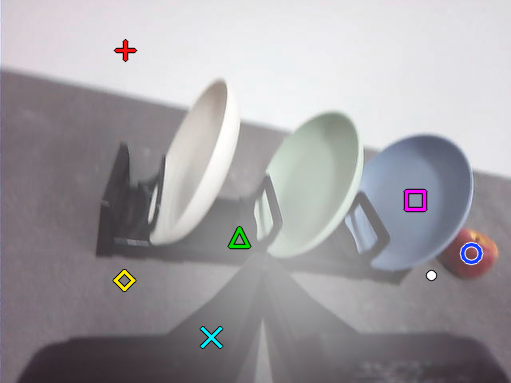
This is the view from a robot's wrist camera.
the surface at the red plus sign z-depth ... 665 millimetres
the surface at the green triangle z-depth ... 472 millimetres
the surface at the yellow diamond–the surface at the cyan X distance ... 360 millimetres
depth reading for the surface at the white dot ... 559 millimetres
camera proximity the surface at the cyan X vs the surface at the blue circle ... the surface at the cyan X
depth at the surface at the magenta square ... 505 millimetres
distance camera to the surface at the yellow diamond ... 385 millimetres
